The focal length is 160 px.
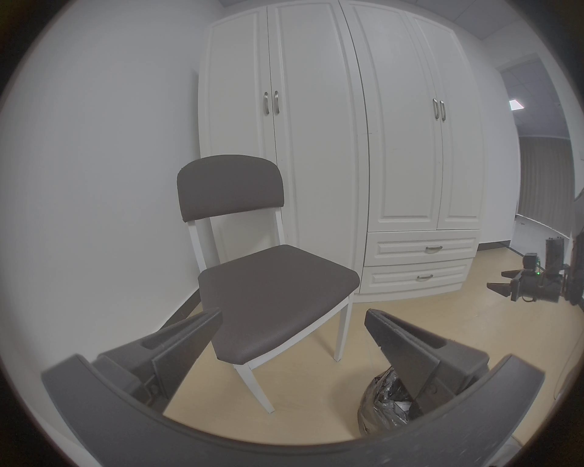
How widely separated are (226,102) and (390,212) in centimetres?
93.4

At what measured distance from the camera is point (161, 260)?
663 mm

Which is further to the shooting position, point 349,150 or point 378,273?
point 378,273

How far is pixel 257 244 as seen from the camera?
0.799 metres

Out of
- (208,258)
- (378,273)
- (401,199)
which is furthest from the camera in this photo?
(208,258)

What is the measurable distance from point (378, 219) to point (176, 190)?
1.086 meters

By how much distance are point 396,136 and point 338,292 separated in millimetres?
689

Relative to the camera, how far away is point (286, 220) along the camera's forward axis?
738 mm

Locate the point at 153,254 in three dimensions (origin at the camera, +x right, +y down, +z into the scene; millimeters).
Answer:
(-680, 102, 613)

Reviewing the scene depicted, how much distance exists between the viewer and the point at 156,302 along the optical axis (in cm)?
59.7

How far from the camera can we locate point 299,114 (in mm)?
572

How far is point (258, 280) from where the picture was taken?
16.32 inches

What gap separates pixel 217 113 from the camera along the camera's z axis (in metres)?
0.602

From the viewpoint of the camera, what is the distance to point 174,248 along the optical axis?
752mm

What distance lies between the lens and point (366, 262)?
74.9 cm

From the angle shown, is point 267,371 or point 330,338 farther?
point 330,338

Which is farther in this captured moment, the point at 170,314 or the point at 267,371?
the point at 170,314

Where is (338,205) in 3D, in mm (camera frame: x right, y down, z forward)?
(210, -128, 682)

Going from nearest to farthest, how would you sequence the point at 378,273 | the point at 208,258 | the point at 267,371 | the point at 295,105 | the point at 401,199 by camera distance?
1. the point at 267,371
2. the point at 295,105
3. the point at 401,199
4. the point at 378,273
5. the point at 208,258

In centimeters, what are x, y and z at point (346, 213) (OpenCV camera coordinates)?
(24.8, -9.2, 68.8)

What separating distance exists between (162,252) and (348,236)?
94.1 cm

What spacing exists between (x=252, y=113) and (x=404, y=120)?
0.680 m

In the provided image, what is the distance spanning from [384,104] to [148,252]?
126.9 centimetres
